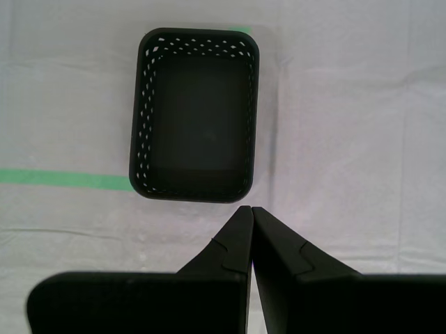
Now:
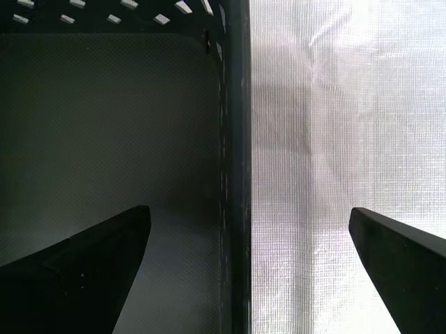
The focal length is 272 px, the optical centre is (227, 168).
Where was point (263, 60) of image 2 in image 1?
[263, 70]
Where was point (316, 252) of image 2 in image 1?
[278, 135]
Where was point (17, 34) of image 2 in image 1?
[183, 57]
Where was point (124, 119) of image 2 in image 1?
[216, 86]
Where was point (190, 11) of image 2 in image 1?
[242, 54]
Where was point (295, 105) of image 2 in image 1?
[273, 85]
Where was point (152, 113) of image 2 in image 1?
[225, 85]
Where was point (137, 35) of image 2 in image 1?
[222, 59]
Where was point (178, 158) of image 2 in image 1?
[233, 100]
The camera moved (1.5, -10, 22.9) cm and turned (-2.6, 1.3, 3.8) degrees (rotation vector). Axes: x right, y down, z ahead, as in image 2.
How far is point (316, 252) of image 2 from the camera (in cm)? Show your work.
Match in image 1: (278, 135)
Lens distortion: small
Without the rotation = (278, 135) rotated by (2.6, -1.3, -3.8) degrees = (269, 119)
Shift in y = 119 - 252 = -133 px
Pixels from centre = 119 - 168 = -49 px
Depth = (focal length * move down - pixels from centre * move ahead) / shift = (272 * (-10) - (-49) * 22.9) / (-133) = (-2720 - (-1122.1)) / (-133) = -1597.9 / (-133) = 12.0 cm
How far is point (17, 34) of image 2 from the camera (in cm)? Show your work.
Match in image 1: (183, 57)
Lens distortion: small
Without the rotation = (183, 57) rotated by (2.6, -1.3, -3.8) degrees = (168, 45)
Shift in x = 168 - 17 = 151 px
Pixels from centre = 168 - 227 = -59 px
Depth = (focal length * move right - pixels from centre * move ahead) / shift = (272 * 1.5 - (-59) * 22.9) / 151 = (408 - (-1351.1)) / 151 = 1759.1 / 151 = 11.6 cm
